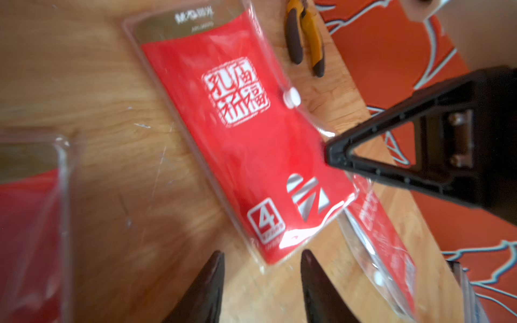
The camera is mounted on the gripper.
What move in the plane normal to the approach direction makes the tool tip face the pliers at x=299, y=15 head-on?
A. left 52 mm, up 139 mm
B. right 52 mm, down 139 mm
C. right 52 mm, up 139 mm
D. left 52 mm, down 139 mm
C
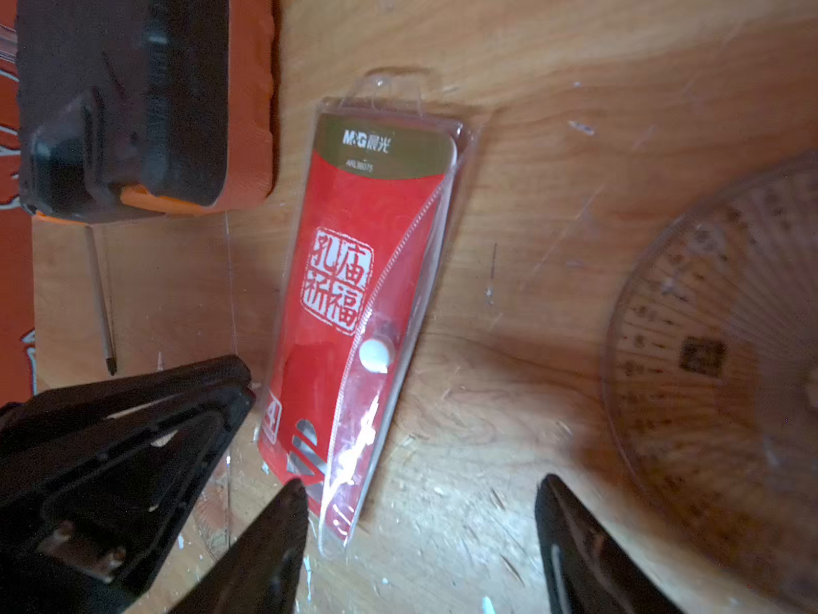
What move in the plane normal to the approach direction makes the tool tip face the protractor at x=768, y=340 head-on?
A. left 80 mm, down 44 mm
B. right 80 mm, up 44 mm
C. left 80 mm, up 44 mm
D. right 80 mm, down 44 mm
B
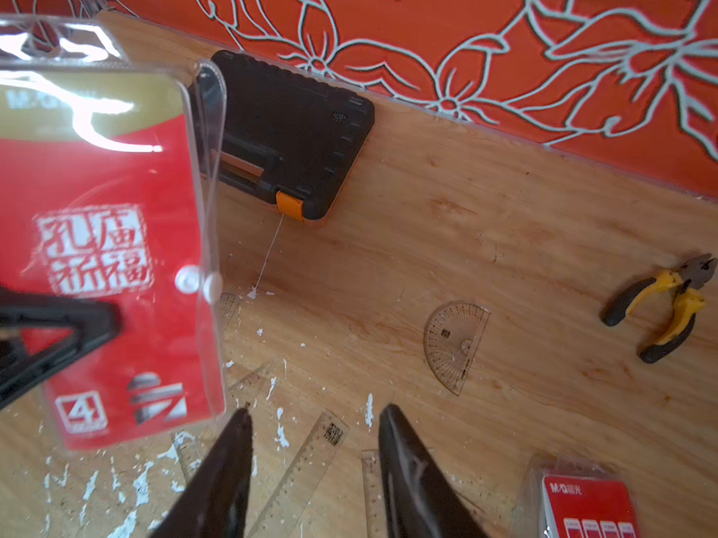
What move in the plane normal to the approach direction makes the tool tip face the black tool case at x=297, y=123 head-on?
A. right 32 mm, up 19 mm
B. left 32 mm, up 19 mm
B
